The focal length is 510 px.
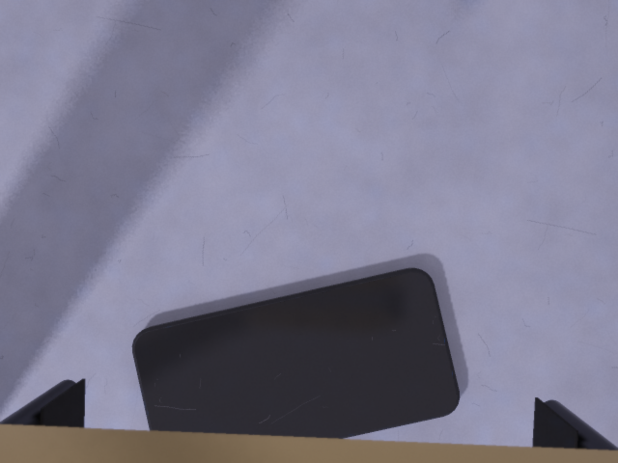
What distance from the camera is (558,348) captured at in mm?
259

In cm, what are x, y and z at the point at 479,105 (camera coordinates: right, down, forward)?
(8.7, -6.4, 26.2)

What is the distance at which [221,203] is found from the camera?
266 mm

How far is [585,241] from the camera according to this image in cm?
26.0

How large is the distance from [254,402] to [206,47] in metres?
0.183

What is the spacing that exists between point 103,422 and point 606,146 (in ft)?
0.964

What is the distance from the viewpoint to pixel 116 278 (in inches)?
10.51

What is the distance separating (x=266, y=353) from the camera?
0.256 metres

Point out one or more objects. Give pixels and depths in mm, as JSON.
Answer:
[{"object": "phone", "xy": [303, 363], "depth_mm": 255}]

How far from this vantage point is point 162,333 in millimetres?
257

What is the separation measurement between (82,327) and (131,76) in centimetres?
13.3

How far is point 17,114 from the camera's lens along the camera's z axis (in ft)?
0.886

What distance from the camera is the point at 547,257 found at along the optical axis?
26.0cm

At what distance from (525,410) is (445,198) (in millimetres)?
114

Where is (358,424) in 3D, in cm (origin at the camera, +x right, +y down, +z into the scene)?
(2.5, 9.6, 25.4)
